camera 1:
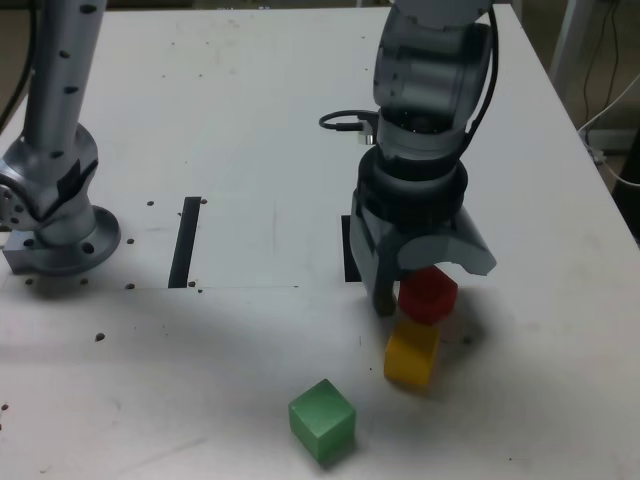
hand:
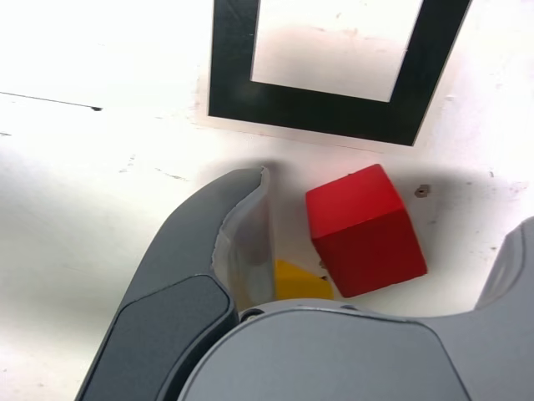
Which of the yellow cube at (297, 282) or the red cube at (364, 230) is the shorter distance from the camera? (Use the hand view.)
red cube
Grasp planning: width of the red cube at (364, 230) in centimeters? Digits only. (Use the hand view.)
3.9
